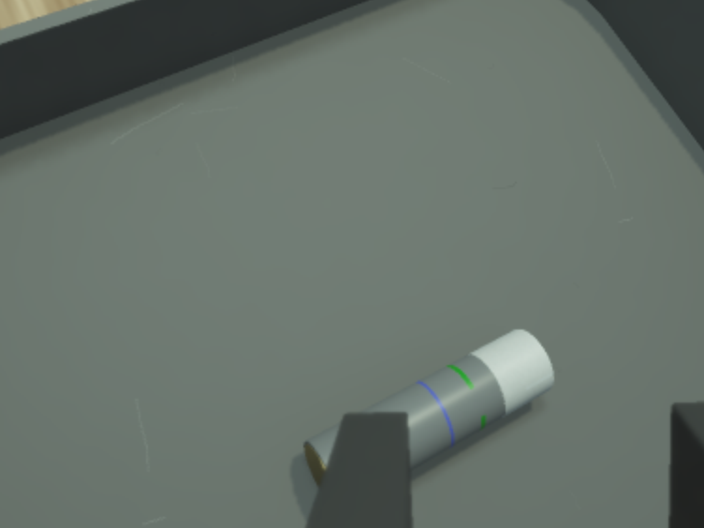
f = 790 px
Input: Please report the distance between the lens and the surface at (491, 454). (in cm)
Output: approximately 21.3 centimetres
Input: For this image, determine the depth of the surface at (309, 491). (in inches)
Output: approximately 7.9 inches
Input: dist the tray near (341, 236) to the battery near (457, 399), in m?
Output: approximately 0.057 metres
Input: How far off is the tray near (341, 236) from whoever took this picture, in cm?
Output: approximately 22.3 centimetres
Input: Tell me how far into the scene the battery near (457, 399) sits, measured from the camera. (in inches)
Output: approximately 7.7 inches
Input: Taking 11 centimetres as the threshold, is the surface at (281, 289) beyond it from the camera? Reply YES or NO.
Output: YES
